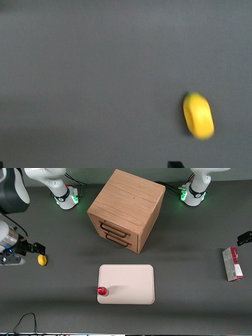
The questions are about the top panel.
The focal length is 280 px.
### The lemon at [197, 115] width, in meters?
Best guess: 0.050 m.

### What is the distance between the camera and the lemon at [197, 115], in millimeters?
503 mm from the camera.

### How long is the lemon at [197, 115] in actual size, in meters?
I'd put the lemon at [197, 115] at 0.091 m.

